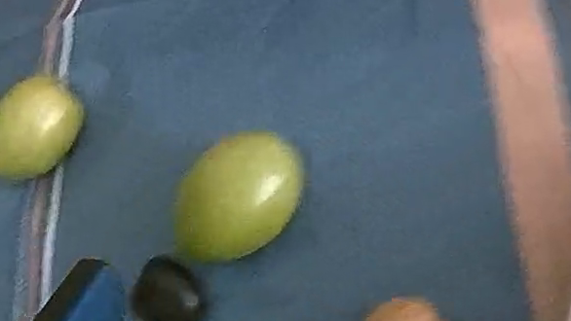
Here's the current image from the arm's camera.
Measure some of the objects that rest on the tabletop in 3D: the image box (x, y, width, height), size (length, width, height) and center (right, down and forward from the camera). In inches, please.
- green fruit: [174, 132, 130, 130], [2.0, 1.3, 1.2], [-0.6, 0.7, 8.4] in

